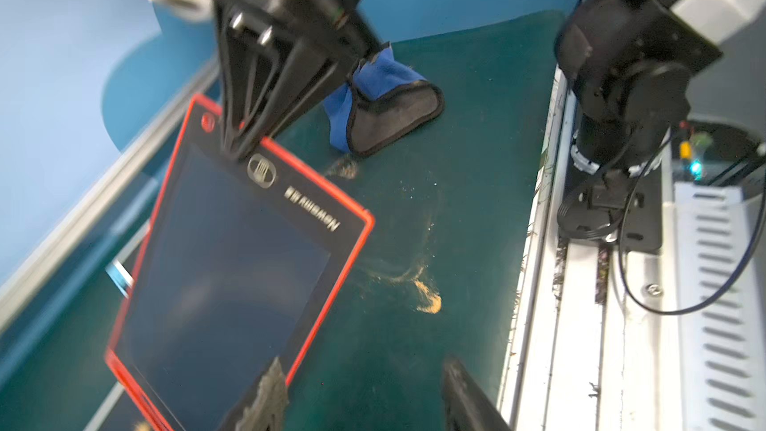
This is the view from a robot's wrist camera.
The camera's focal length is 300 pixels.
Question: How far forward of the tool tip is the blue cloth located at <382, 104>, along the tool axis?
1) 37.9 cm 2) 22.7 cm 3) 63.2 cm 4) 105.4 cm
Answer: 1)

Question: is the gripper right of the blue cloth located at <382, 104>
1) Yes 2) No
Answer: 2)

